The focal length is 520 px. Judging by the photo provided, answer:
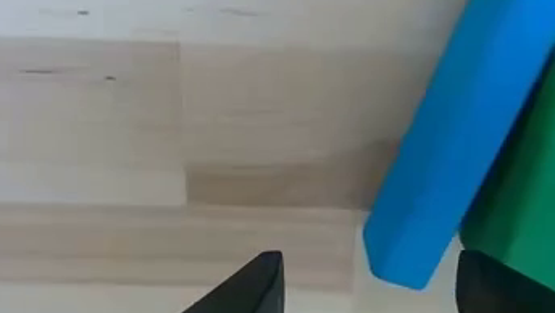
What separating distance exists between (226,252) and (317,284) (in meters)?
0.03

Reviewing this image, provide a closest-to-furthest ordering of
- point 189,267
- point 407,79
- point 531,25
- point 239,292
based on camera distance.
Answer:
1. point 239,292
2. point 531,25
3. point 407,79
4. point 189,267

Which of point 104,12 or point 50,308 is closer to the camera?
point 104,12

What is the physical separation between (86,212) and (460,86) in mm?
109

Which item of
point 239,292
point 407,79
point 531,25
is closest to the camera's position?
point 239,292

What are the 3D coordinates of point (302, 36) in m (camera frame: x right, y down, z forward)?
(0.007, -0.030, 0.131)

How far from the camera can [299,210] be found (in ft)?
0.49

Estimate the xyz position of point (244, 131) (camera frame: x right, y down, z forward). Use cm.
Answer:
(-0.8, -0.7, 14.2)

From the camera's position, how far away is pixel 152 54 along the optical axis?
0.448 feet

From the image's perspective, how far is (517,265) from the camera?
115mm

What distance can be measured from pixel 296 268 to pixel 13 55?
0.309 ft

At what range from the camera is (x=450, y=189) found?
118 mm

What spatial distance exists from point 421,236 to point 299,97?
4.7 centimetres

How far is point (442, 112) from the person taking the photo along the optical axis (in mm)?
119

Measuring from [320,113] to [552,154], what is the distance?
0.06m

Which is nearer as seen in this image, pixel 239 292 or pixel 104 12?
pixel 239 292

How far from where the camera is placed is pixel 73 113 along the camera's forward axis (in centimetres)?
14.4

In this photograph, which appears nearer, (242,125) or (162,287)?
(242,125)

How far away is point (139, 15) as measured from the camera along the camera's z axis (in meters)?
0.13

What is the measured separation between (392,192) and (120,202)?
0.08 meters

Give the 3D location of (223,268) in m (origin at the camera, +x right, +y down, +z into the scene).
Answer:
(-0.016, 0.034, 0.160)

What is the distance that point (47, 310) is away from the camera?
17.1 cm

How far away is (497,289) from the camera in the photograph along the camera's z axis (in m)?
0.08
